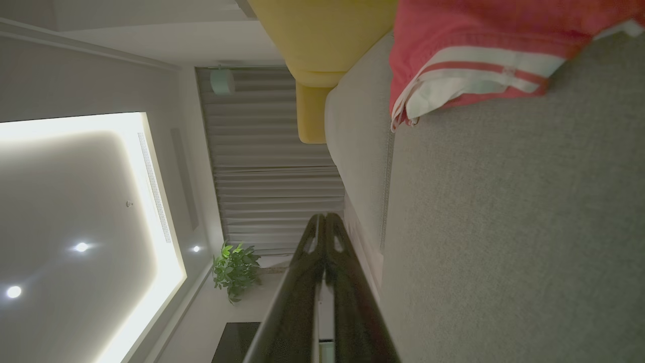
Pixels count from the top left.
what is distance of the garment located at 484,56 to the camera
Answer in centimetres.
12.0 cm
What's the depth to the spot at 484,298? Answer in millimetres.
172 mm
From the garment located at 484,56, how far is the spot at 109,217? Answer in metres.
3.214 m
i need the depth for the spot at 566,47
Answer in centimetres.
9.7 cm
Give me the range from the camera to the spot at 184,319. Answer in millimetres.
3122 mm
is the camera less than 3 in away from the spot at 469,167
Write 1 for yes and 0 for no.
0
